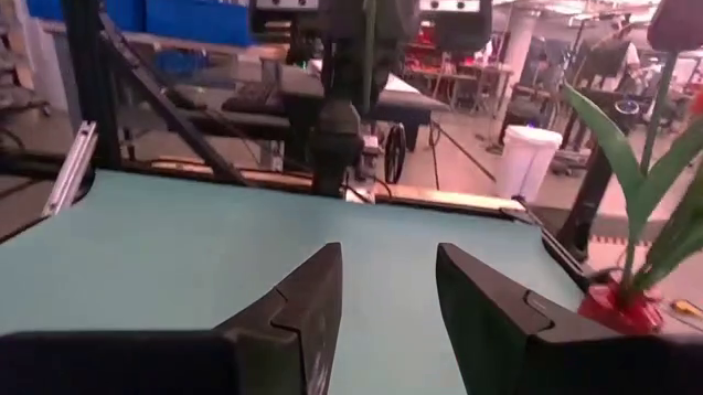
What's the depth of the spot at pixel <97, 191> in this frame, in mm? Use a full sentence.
The distance from the camera to the spot at pixel <97, 191> is 566mm.
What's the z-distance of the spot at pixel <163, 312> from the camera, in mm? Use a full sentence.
The distance from the camera to the spot at pixel <163, 312> is 358mm.
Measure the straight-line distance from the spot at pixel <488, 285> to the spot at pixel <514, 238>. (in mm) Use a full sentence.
Measured point to point, the spot at pixel <488, 285> and the spot at pixel <514, 238> are 586mm apart.
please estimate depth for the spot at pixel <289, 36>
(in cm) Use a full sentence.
Measured from the camera, the spot at pixel <289, 36> is 28.8cm away.
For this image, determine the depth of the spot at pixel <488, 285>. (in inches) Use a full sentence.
The camera sees the spot at pixel <488, 285> at a depth of 3.0in.
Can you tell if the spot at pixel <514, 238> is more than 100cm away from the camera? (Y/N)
N.
